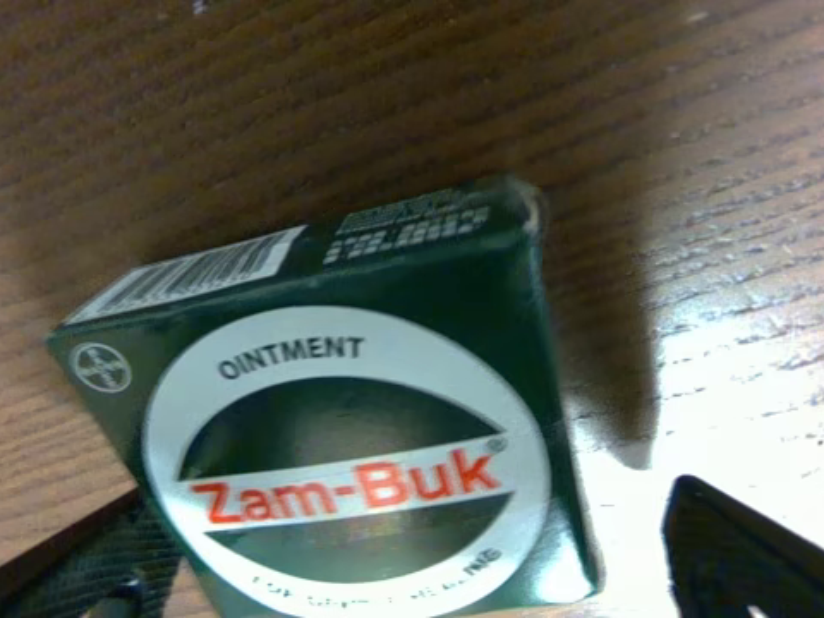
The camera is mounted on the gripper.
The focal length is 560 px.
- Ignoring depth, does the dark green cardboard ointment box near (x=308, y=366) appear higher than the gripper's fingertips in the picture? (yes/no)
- Yes.
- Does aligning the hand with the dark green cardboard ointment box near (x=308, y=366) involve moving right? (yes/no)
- No.
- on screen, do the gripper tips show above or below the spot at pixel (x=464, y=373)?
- Below.
